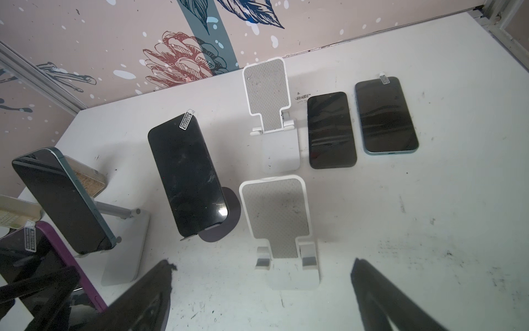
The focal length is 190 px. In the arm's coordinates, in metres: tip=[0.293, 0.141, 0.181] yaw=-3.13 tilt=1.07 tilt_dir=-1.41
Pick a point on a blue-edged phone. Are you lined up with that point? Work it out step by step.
Blue-edged phone: at (45, 171)
Where the gripper would land if lowered vertically: (298, 283)
Offset right in the image ≈ -0.286 m
Offset up in the image ≈ 0.111 m
Image right, in the arm's axes = (cos(yaw), sin(yaw)) = (cos(-3.13), sin(-3.13)) = (-1.000, -0.012)
Image up, in the arm's axes = (-sin(yaw), cos(yaw)) = (0.012, -1.000)
Move = offset right × image right + offset up × image up = -0.286 × (-1.000, -0.012) + 0.111 × (0.012, -1.000) = (0.287, -0.108) m
Target = tip + move = (0.293, 0.141) + (0.287, -0.108) = (0.580, 0.033) m
Distance to move = √(0.287² + (-0.108)²) = 0.307 m
Lined up (within 0.02 m)? 0.307 ≥ 0.02, so no
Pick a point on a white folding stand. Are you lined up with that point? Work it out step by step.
White folding stand: at (274, 200)
Where the gripper would land if lowered vertically: (298, 283)
Offset right in the image ≈ -0.005 m
Offset up in the image ≈ 0.062 m
Image right, in the arm's axes = (cos(yaw), sin(yaw)) = (cos(-3.13), sin(-3.13)) = (-1.000, -0.012)
Image up, in the arm's axes = (-sin(yaw), cos(yaw)) = (0.012, -1.000)
Move = offset right × image right + offset up × image up = -0.005 × (-1.000, -0.012) + 0.062 × (0.012, -1.000) = (0.006, -0.062) m
Target = tip + move = (0.293, 0.141) + (0.006, -0.062) = (0.299, 0.079) m
Distance to move = √(0.006² + (-0.062)²) = 0.062 m
Lined up (within 0.02 m)? 0.062 ≥ 0.02, so no
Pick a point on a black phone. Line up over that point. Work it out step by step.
Black phone: at (331, 139)
Where the gripper would land if lowered vertically: (298, 283)
Offset right in the image ≈ 0.077 m
Offset up in the image ≈ 0.190 m
Image right, in the arm's axes = (cos(yaw), sin(yaw)) = (cos(-3.13), sin(-3.13)) = (-1.000, -0.012)
Image up, in the arm's axes = (-sin(yaw), cos(yaw)) = (0.012, -1.000)
Move = offset right × image right + offset up × image up = 0.077 × (-1.000, -0.012) + 0.190 × (0.012, -1.000) = (-0.075, -0.191) m
Target = tip + move = (0.293, 0.141) + (-0.075, -0.191) = (0.218, -0.050) m
Distance to move = √((-0.075)² + (-0.191)²) = 0.205 m
Lined up already (within 0.02 m)? 0.205 ≥ 0.02, so no
